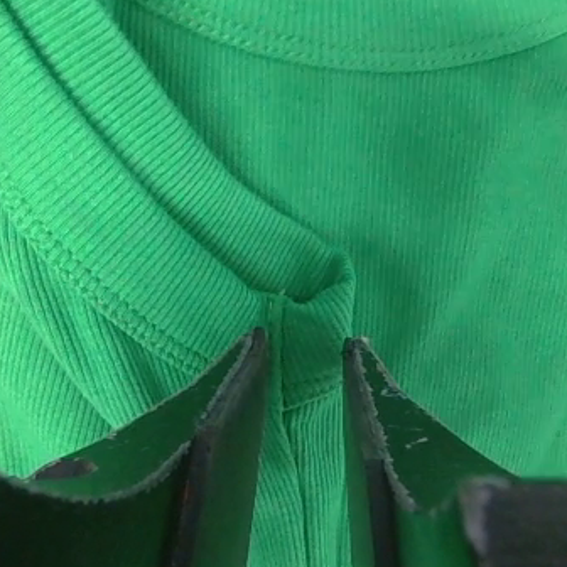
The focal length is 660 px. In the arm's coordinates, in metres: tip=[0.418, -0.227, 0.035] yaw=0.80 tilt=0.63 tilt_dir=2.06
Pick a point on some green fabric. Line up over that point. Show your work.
Green fabric: pixel (525, 125)
Going straight down, the gripper lands at: (300, 342)
Gap right in the picture ≈ 0.057 m
Gap up in the picture ≈ 0.048 m
Picture right, in the arm's axes = (cos(yaw), sin(yaw)) = (cos(0.80), sin(0.80)) = (0.697, 0.717)
Picture up, in the arm's axes = (-sin(yaw), cos(yaw)) = (-0.717, 0.697)
Move = gap right * picture right + gap up * picture up = 0.057 * (0.697, 0.717) + 0.048 * (-0.717, 0.697) = (0.005, 0.074) m
Target = tip + move = (0.418, -0.227) + (0.005, 0.074) = (0.423, -0.153) m
Distance to move = sqrt(0.005^2 + 0.074^2) = 0.074 m
Lined up already (within 0.02 m)? 0.074 >= 0.02, so no
